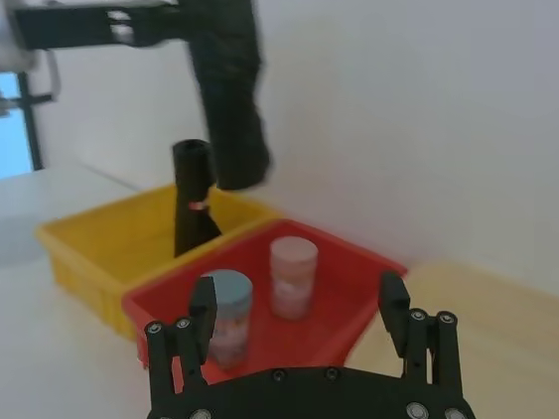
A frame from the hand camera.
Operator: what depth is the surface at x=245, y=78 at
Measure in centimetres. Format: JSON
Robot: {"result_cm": 28.7}
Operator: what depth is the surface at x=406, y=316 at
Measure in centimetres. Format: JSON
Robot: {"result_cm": 15.1}
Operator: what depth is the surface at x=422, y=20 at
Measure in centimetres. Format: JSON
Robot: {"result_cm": 36.7}
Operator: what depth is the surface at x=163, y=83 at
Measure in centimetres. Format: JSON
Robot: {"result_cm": 60.2}
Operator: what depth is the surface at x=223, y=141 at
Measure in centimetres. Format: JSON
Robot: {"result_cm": 30.7}
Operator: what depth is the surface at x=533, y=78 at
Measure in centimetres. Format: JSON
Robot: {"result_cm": 33.2}
